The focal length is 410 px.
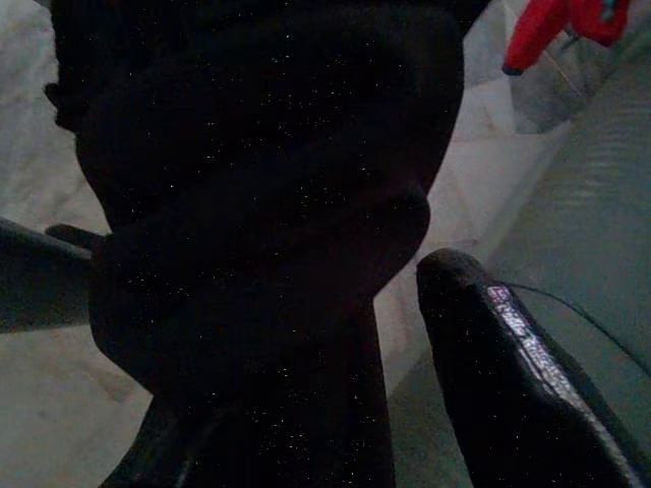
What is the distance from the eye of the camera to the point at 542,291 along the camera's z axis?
424 mm

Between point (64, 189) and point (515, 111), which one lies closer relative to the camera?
point (64, 189)

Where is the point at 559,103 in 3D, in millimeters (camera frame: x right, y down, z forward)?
(575, -334, 978)

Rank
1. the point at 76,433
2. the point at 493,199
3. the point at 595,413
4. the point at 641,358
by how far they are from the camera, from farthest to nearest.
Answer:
the point at 493,199 > the point at 76,433 > the point at 641,358 > the point at 595,413

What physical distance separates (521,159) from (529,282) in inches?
23.02

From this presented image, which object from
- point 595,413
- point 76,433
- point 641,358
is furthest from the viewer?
point 76,433

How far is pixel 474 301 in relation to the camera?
0.07m

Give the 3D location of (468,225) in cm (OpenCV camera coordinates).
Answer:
(31.1, -3.4, 86.8)

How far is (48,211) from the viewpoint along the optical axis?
28.03 inches

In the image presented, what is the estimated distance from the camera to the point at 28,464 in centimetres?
62.1

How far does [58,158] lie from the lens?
0.73 metres

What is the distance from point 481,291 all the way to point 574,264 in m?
0.43

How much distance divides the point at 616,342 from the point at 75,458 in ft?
2.46

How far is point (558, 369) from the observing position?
59mm

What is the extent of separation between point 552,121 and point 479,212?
31.8 centimetres

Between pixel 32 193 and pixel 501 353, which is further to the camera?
pixel 32 193

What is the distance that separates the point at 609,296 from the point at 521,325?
43.0 centimetres

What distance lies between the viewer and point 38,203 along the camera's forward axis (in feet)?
2.34

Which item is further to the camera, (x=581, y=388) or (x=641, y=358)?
(x=641, y=358)

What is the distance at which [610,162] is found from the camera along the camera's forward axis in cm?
49.6

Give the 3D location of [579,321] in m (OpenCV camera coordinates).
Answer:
(0.253, 0.079, 0.398)

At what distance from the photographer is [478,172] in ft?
2.94

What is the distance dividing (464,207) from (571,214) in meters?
0.40
